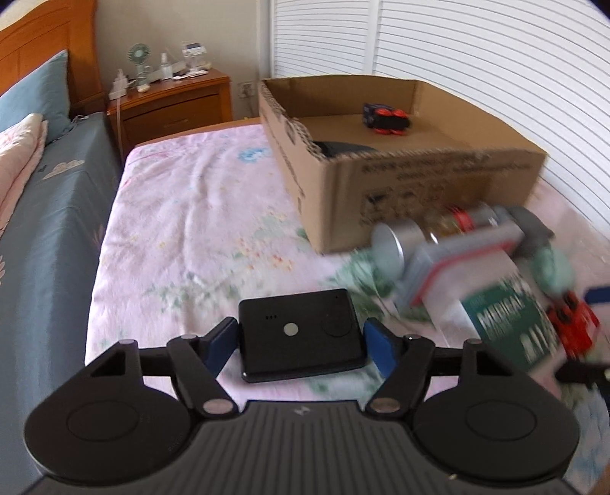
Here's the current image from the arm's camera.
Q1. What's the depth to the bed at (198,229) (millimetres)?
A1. roughly 219 millimetres

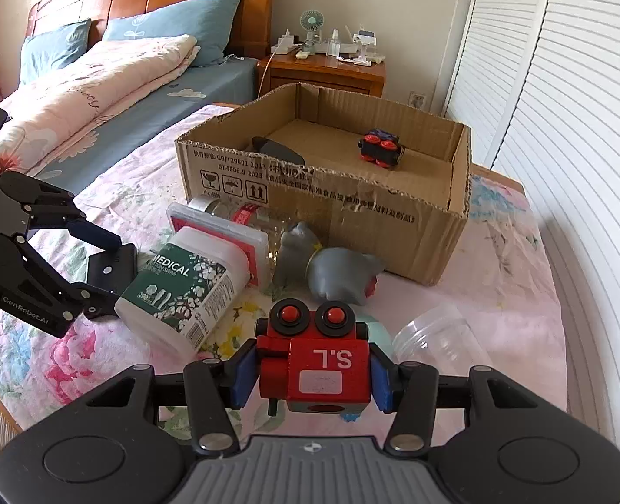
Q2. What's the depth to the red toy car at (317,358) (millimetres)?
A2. roughly 115 millimetres

